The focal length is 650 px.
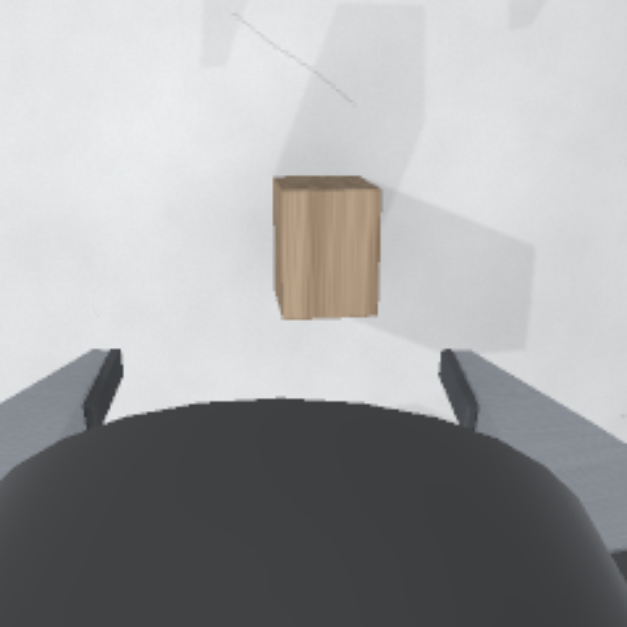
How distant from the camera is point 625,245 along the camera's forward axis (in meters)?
0.191

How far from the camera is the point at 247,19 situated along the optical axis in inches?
6.04

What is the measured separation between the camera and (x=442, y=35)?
16.2cm

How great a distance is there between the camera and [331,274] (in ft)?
0.495

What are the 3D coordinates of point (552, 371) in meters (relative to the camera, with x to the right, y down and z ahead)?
(0.077, 0.020, 0.201)

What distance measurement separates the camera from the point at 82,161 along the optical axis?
15.9 cm

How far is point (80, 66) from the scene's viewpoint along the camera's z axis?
0.496 feet

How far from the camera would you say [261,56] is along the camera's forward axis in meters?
0.157

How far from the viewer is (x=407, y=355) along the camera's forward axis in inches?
7.51
